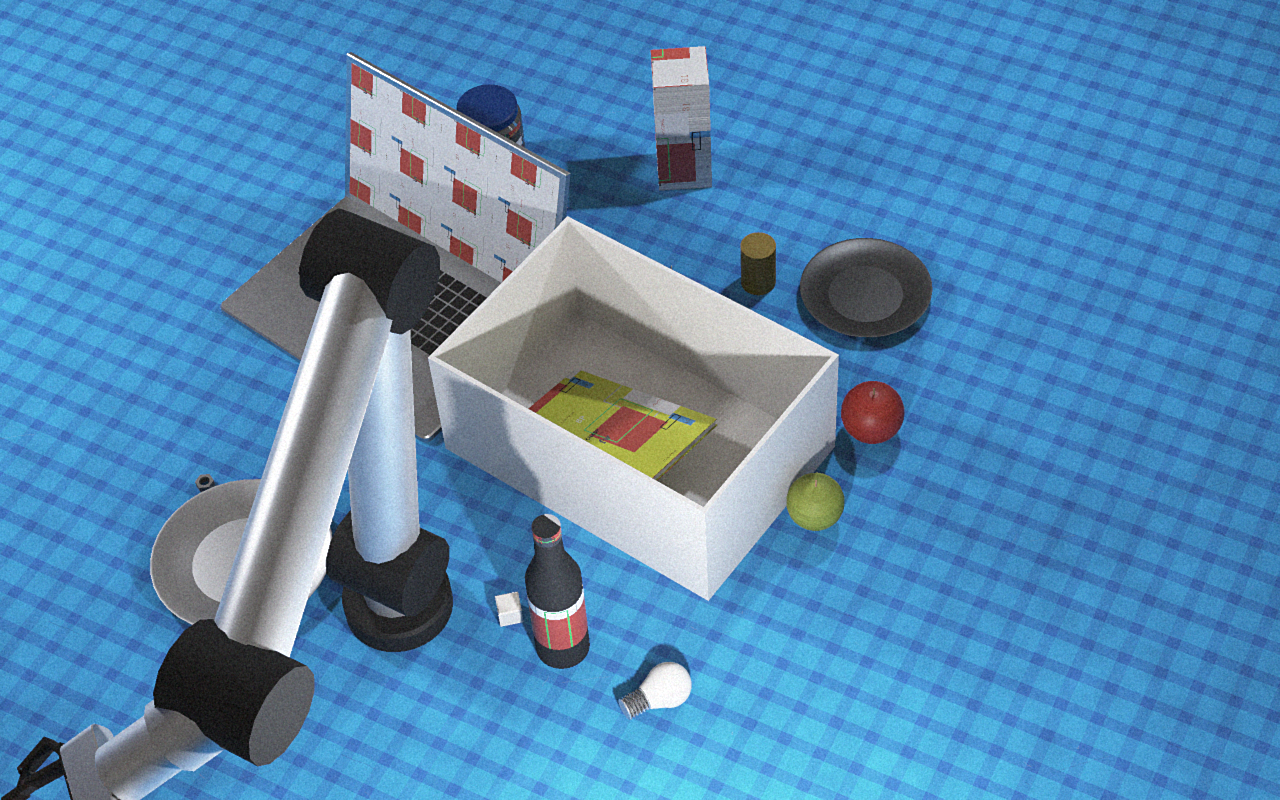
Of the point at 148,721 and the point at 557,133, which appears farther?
the point at 557,133

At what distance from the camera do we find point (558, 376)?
261.6 cm

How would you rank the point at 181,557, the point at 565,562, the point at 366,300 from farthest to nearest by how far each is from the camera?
the point at 181,557 > the point at 565,562 > the point at 366,300

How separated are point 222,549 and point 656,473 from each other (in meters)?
0.510

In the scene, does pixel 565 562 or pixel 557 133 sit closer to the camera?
pixel 565 562

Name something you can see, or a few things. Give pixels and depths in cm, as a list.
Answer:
- bulb (658, 690): 229.6 cm
- cylinder (758, 263): 263.9 cm

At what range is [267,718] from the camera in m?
1.795

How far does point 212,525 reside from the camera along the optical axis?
2499 millimetres

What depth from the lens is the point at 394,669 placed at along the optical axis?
7.792 feet

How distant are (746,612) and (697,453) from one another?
226 millimetres

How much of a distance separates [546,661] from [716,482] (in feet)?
1.005

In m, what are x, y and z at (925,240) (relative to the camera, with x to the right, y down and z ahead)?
(0.361, -0.202, 2.729)

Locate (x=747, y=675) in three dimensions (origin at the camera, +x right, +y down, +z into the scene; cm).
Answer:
(11.7, 30.0, 234.9)

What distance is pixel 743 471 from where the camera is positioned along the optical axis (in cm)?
231.7

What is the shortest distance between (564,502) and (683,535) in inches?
7.25

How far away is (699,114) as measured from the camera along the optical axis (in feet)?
8.853

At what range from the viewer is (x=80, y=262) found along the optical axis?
2.773 meters

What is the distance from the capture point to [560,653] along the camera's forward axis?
92.13 inches
